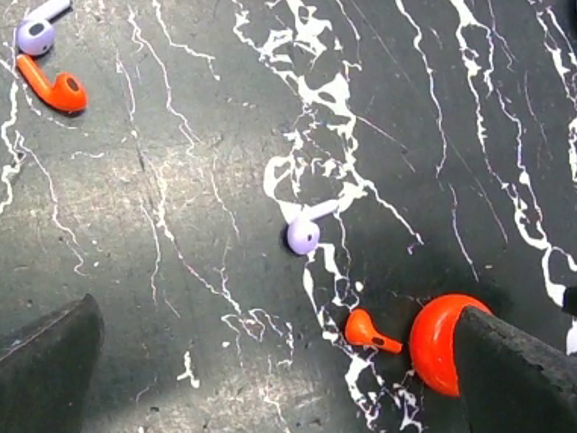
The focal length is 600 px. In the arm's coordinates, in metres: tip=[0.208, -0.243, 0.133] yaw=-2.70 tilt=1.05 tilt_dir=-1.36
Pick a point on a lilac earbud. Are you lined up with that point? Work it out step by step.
Lilac earbud: at (303, 232)
Where the gripper would land if it went straight down: (176, 316)
Error right in the image ≈ 0.055 m
Error up in the image ≈ 0.038 m
Image right, in the arm's axes = (cos(yaw), sin(yaw)) = (cos(-2.70), sin(-2.70)) = (-0.904, -0.427)
Image up, in the arm's axes = (-sin(yaw), cos(yaw)) = (0.427, -0.904)
Move = error right × image right + error up × image up = 0.055 × (-0.904, -0.427) + 0.038 × (0.427, -0.904) = (-0.033, -0.058) m
Target = tip + move = (0.208, -0.243) + (-0.033, -0.058) = (0.175, -0.301) m
Distance to move = √((-0.033)² + (-0.058)²) = 0.067 m
Lined up (within 0.02 m)? 0.067 ≥ 0.02, so no
